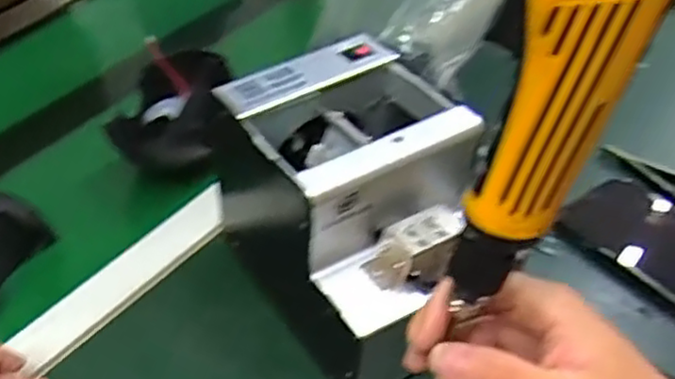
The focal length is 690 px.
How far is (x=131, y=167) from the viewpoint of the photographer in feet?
1.974

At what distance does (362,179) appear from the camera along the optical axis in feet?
1.328

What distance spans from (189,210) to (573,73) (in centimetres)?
36.3

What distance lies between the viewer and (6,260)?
49.7 centimetres

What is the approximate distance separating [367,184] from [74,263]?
0.338m

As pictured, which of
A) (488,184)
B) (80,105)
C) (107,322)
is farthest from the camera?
(80,105)

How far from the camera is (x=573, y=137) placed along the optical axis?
26.0cm

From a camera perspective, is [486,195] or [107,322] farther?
[107,322]

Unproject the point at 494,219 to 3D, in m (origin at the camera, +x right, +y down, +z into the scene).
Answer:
(0.059, 0.012, 0.282)

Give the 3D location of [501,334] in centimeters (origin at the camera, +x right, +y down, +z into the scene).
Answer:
(8.3, 7.6, 37.3)

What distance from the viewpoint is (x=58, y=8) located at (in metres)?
0.870

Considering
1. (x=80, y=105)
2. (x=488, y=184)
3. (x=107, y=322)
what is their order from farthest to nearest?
(x=80, y=105) → (x=107, y=322) → (x=488, y=184)

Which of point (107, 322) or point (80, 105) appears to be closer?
point (107, 322)

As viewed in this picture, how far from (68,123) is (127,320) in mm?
377

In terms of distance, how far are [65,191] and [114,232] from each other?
5.8 cm

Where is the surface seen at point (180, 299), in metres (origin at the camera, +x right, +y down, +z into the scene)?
(-0.118, 0.082, 0.501)

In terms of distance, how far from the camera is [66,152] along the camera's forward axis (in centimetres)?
59.1

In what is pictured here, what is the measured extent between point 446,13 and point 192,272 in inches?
10.74

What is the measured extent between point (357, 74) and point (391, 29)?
9.7 centimetres

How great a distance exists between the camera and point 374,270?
43.9 cm

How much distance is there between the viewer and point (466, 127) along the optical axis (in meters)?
0.438

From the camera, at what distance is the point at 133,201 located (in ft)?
2.019
